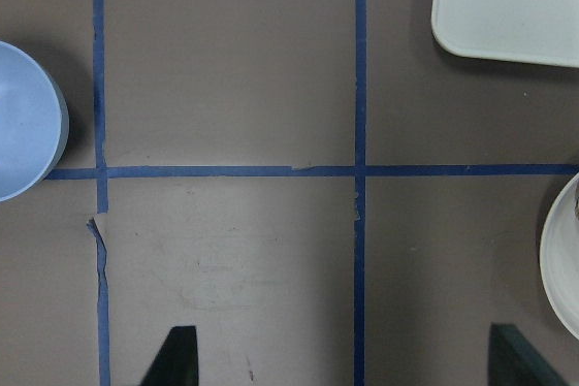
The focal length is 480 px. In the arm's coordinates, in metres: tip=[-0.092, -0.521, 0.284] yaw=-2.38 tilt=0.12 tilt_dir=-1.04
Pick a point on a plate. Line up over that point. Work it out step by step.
Plate: at (573, 290)
Spot straight below the gripper: (309, 229)
Offset right in the image: about 0.246 m
Offset up in the image: about -0.063 m
Image right, in the arm's axes = (cos(yaw), sin(yaw)) = (cos(-2.38), sin(-2.38)) = (-0.724, -0.690)
Image up, in the arm's axes = (-sin(yaw), cos(yaw)) = (0.690, -0.724)
Move = offset right * image right + offset up * image up = 0.246 * (-0.724, -0.690) + (-0.063) * (0.690, -0.724) = (-0.222, -0.124) m
Target = tip + move = (-0.092, -0.521) + (-0.222, -0.124) = (-0.314, -0.645) m
Distance to move = sqrt((-0.222)^2 + (-0.124)^2) = 0.254 m
Already lined up (within 0.02 m)? 0.254 >= 0.02, so no
